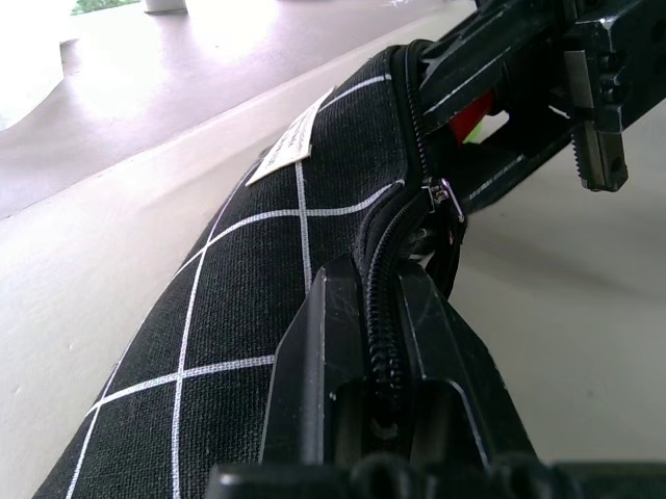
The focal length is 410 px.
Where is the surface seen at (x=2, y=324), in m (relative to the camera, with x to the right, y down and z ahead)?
(-0.128, 0.029, 0.157)

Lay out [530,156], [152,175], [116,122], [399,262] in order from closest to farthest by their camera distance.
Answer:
[399,262], [530,156], [152,175], [116,122]

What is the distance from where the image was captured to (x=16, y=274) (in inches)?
6.96

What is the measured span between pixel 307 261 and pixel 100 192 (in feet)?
0.562

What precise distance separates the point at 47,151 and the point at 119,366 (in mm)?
206

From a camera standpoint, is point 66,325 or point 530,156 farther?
point 66,325

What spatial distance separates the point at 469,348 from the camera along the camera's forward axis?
64 millimetres

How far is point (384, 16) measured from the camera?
516 millimetres

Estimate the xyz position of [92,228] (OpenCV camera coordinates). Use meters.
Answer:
(-0.118, -0.011, 0.200)

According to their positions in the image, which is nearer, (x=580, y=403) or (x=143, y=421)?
(x=143, y=421)

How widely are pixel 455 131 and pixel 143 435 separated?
0.112 meters

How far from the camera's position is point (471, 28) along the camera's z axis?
11.3 centimetres

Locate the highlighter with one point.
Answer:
(479, 128)

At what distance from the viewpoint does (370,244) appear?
0.093 m

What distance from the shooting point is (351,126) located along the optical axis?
0.407 feet

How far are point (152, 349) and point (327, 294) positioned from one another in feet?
0.204

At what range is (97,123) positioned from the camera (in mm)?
284

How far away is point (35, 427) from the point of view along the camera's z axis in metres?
0.127
